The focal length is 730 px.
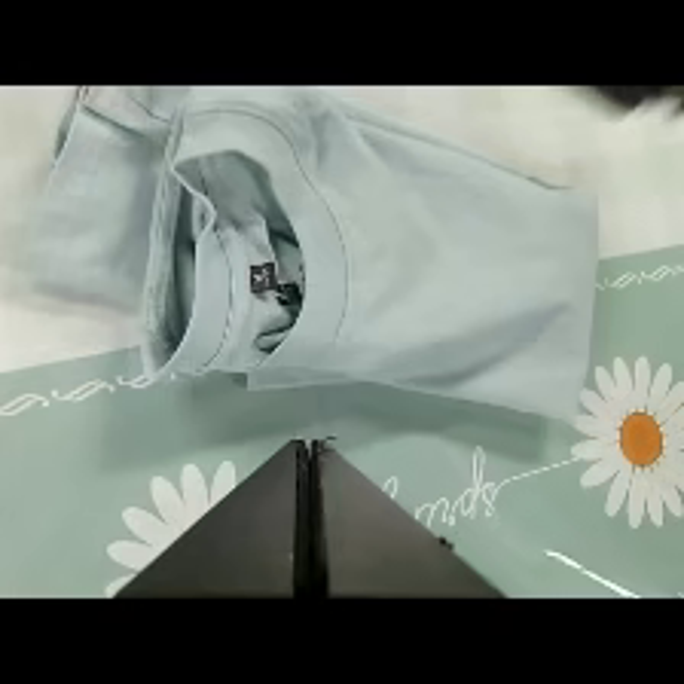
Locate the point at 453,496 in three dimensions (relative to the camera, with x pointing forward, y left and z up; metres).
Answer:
(0.462, -0.085, -0.090)

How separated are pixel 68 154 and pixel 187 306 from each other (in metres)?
0.114

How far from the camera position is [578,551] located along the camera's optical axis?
0.486 m

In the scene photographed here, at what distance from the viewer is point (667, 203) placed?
1.837 ft

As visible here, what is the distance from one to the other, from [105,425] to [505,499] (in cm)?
25.4

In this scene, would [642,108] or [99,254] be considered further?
[642,108]

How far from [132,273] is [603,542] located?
352 millimetres

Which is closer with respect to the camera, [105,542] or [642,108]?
[105,542]

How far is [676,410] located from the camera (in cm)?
53.1

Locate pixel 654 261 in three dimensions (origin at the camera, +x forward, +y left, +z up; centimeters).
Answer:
(54.7, -25.1, 6.9)

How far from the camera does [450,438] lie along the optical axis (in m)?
0.467

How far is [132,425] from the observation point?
40.4 cm

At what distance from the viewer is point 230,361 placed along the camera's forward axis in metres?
0.382

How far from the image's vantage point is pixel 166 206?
1.322 feet

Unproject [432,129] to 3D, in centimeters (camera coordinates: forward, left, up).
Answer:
(49.8, -7.7, 15.3)

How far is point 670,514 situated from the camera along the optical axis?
1.690 ft

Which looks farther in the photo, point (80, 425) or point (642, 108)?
point (642, 108)

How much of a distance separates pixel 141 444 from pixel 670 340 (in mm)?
386

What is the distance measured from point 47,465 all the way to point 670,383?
426 millimetres

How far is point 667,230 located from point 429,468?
27.4 centimetres

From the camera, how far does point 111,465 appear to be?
39.7 centimetres
